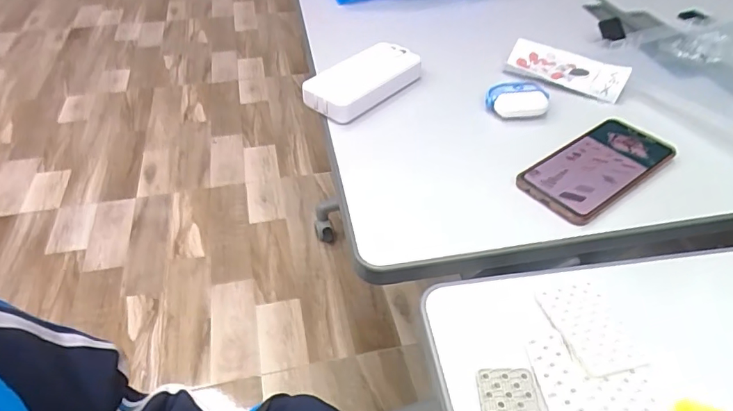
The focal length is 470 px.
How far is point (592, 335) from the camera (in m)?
0.333
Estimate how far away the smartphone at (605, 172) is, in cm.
45.7
